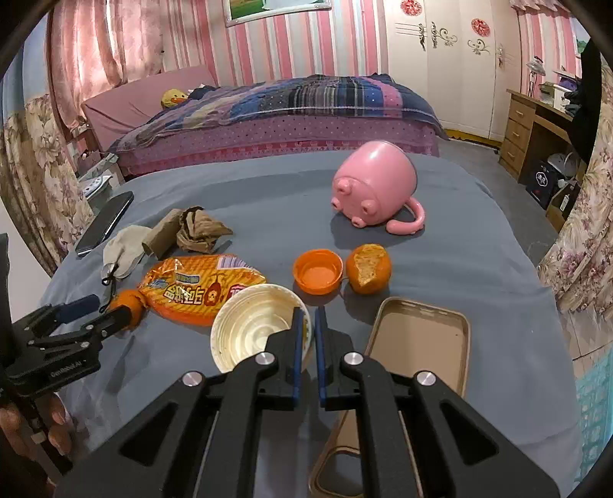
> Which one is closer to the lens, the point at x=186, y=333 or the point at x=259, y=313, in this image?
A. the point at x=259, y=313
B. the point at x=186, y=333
A.
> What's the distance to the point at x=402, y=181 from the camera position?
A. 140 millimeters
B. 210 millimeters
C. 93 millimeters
B.
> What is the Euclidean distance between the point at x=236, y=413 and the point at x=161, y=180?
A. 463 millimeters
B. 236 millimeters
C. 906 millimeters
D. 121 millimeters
A.
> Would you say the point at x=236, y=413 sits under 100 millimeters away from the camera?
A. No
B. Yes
B.
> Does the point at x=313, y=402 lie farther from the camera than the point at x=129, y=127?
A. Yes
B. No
B.
